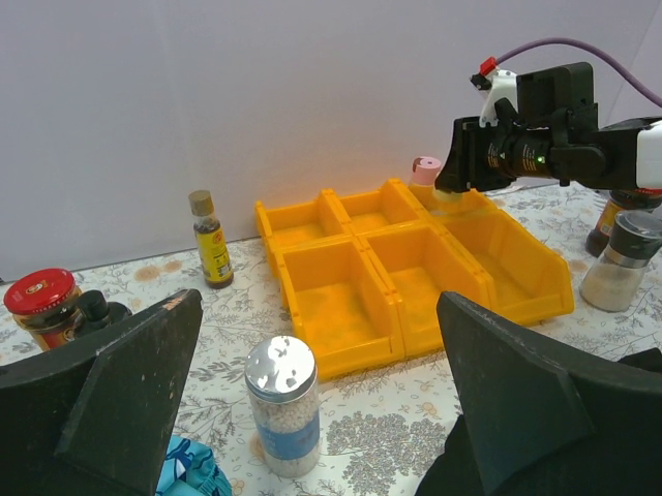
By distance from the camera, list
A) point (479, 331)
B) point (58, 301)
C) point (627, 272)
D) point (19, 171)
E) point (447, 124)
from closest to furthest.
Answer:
1. point (479, 331)
2. point (58, 301)
3. point (627, 272)
4. point (19, 171)
5. point (447, 124)

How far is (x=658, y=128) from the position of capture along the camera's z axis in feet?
1.137

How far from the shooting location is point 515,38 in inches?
26.21

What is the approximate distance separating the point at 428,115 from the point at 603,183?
1.213 feet

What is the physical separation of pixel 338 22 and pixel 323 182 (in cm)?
25.4

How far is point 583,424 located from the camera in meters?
0.067

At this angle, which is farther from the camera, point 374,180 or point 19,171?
point 374,180

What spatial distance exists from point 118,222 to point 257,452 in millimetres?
438

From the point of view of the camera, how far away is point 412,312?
1.848 feet

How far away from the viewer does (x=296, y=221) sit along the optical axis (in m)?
0.720

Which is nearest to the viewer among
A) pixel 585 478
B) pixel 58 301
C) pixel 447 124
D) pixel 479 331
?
pixel 585 478

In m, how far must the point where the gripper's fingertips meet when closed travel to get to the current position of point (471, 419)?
0.063

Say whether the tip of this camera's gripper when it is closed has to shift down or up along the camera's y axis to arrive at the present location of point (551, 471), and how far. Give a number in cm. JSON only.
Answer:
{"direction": "down", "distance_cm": 2.4}

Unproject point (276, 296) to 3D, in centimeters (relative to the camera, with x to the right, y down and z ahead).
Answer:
(-6.8, 6.5, 59.9)

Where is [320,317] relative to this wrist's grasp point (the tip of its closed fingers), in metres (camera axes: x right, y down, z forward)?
(-0.002, 0.073, 0.410)

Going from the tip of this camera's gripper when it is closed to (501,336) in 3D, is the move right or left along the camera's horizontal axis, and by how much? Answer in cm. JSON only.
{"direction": "right", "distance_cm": 4.5}

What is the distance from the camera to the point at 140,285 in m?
0.625

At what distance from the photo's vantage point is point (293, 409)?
32.4 centimetres

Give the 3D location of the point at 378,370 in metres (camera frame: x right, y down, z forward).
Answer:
(0.067, 0.145, 0.494)

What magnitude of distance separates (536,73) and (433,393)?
0.368 metres

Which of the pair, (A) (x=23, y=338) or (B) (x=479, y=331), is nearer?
(B) (x=479, y=331)

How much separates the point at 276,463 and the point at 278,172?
457 mm

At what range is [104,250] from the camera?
67.6 centimetres

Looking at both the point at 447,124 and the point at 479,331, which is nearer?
the point at 479,331

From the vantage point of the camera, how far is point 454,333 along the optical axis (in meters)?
0.134

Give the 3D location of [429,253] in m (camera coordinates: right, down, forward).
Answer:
(0.160, 0.003, 0.606)

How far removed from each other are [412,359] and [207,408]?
0.824 feet
